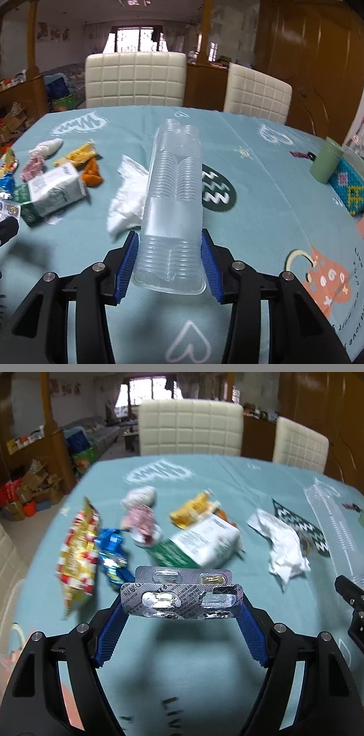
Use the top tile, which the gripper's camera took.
Q: What's the range from the camera to the point at (203, 68)? No need to be exact. Write numbers in words.
A: one hundred sixty-two centimetres
Q: If I drew a straight line from the point at (128, 318) to the point at (110, 60), how long would it be? No need to be exact. Write numbers in words.
A: seventy-five centimetres
Q: What is the direct line distance between the point at (203, 68) and the point at (223, 168)? No need to be exact. Write numbers in words.
A: one hundred eighty centimetres
Q: Is it the point at (223, 168) or the point at (231, 67) that's farther from the camera?
A: the point at (231, 67)
Q: Calculate the distance from the point at (157, 72) to the point at (231, 67). No need to be exact. Write numbers in words.
A: thirty-four centimetres
